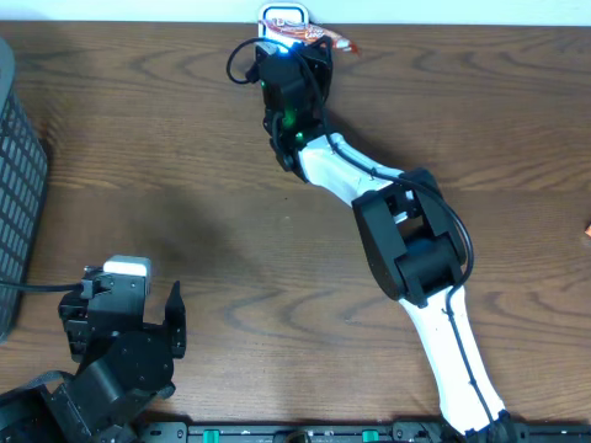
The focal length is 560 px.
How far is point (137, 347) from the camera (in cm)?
46.8
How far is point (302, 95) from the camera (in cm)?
76.6
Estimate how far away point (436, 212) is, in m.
0.607
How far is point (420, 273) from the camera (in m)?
0.607
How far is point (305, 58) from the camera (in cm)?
84.6
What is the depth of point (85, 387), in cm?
44.2
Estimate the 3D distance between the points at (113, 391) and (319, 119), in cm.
52.0
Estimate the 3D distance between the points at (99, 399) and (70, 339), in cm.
16.3
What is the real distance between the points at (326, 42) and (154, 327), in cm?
57.6
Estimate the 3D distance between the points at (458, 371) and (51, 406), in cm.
44.3
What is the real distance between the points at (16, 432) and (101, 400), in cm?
7.2
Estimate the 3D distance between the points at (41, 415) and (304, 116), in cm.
51.9
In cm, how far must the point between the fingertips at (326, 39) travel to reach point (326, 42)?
1.4
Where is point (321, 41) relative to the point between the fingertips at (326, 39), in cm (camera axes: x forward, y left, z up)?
-1.0, 0.9, -0.5
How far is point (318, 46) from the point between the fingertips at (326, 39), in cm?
2.6
